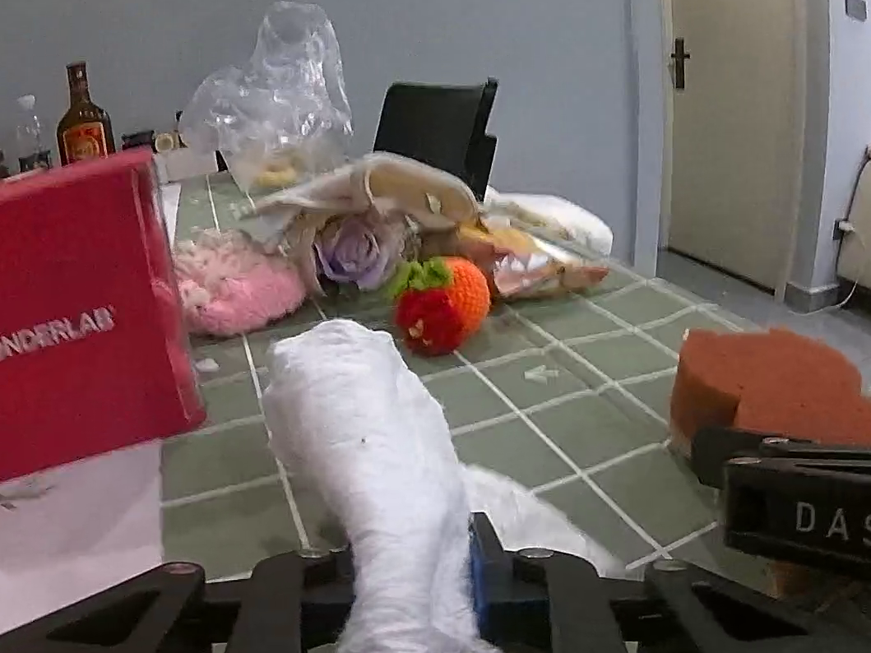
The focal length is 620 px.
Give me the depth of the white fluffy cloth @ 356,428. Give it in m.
0.13m.

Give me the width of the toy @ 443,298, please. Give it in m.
0.05m.

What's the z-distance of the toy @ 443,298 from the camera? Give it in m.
0.29m.

